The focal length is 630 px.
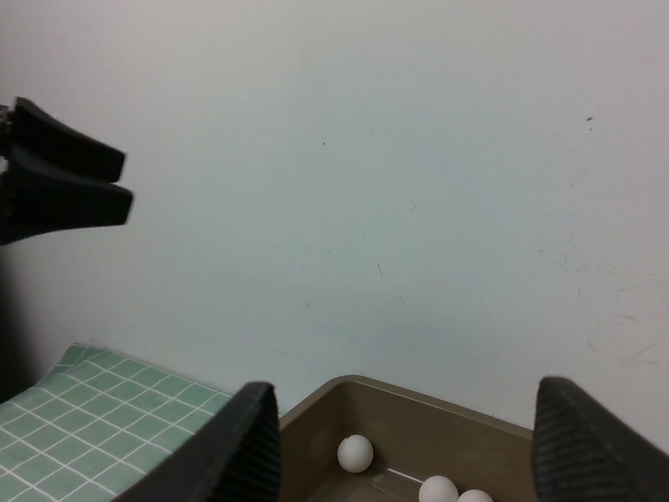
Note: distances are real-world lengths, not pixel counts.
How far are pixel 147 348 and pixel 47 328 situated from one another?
0.281 meters

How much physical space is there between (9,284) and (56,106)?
43.6cm

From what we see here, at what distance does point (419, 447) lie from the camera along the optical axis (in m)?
0.690

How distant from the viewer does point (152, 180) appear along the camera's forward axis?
857 millimetres

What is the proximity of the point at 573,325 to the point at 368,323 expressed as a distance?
23.4 cm

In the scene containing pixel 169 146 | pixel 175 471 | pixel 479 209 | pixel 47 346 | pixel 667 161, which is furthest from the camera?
pixel 47 346

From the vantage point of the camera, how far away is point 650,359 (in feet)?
1.731

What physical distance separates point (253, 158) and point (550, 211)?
34.8cm

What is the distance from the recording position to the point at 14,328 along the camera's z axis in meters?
1.259

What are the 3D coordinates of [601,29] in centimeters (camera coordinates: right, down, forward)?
(20.3, -16.8, 47.1)

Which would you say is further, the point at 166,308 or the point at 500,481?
the point at 166,308

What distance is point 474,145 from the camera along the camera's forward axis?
0.562 meters

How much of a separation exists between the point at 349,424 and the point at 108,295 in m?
0.481

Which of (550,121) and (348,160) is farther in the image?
(348,160)

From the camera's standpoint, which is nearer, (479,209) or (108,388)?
(479,209)

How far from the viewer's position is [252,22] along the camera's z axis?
0.670 meters

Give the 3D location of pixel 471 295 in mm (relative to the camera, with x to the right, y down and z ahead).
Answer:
(136, 44, 617)

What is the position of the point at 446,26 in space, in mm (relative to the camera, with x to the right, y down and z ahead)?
(96, -193, 544)

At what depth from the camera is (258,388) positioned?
0.113 m

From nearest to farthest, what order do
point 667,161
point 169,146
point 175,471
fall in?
point 175,471 < point 667,161 < point 169,146

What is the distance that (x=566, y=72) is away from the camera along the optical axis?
49.6 centimetres

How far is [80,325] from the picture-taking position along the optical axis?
110.7 cm

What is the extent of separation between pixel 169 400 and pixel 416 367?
15.77 inches
